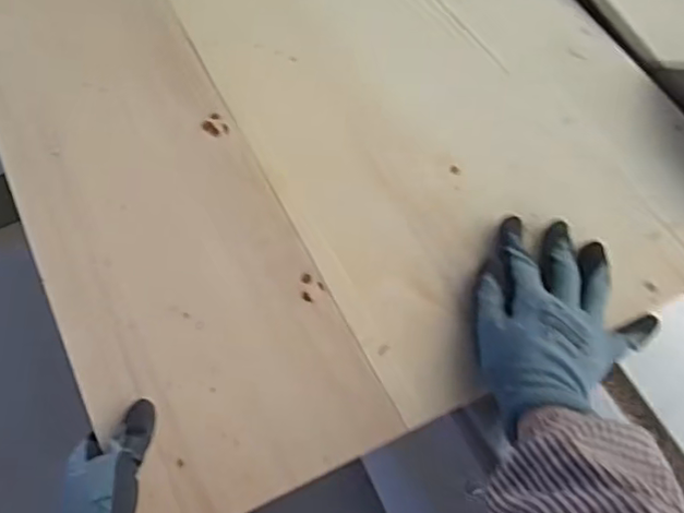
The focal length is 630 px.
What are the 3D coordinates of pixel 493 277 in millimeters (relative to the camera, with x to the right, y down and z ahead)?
(110, 14, 528)

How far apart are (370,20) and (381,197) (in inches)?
7.48

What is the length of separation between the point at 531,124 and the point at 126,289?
15.17 inches

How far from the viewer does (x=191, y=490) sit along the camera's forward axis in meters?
0.446

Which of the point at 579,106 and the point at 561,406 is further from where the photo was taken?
the point at 579,106

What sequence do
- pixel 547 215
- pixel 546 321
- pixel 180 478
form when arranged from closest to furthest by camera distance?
1. pixel 180 478
2. pixel 546 321
3. pixel 547 215

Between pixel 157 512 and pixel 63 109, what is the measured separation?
35.6 cm

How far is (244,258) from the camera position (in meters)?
0.518

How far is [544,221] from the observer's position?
22.35 inches

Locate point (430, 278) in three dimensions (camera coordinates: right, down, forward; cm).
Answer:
(6.5, 1.6, 53.8)

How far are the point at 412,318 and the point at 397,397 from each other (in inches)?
2.51

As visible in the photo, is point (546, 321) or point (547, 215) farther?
point (547, 215)

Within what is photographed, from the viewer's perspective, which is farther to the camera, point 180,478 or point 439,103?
point 439,103

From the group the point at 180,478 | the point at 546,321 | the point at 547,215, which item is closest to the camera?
the point at 180,478

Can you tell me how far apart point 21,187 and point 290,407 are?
0.294 meters

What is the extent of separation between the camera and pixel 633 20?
648 millimetres

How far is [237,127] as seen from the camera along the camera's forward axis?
1.836 feet

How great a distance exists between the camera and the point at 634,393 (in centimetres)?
55.8

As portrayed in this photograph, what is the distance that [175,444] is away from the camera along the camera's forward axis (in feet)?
1.493

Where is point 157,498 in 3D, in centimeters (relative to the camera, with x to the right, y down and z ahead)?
(-13.0, 16.8, 43.8)

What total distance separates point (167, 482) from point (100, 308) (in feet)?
0.455

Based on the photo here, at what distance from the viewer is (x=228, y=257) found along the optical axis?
517mm

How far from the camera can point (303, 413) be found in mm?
482
